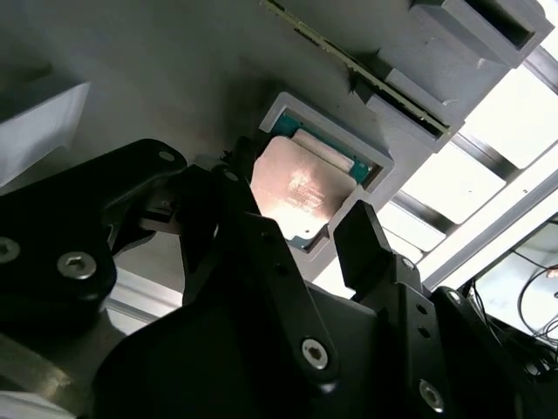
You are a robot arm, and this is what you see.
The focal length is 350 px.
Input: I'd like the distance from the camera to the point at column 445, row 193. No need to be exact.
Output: Roughly 17 cm.
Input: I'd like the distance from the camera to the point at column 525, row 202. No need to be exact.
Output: Roughly 18 cm.
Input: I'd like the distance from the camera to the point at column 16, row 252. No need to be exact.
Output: Roughly 6 cm.
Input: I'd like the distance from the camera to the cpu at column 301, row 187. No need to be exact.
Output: Roughly 15 cm.
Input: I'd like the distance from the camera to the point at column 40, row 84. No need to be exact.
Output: Roughly 13 cm.
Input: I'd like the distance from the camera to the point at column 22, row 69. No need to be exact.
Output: Roughly 14 cm.
